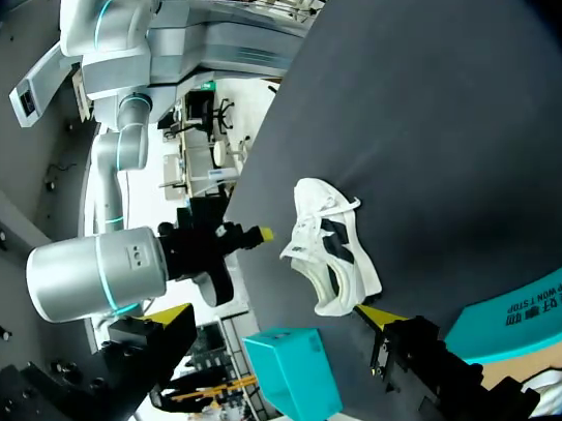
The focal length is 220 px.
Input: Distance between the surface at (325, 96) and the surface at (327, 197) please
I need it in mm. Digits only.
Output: 224
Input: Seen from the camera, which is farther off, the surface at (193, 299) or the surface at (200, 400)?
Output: surface at (193, 299)
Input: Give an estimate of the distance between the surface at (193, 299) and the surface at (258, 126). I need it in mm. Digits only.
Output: 2575
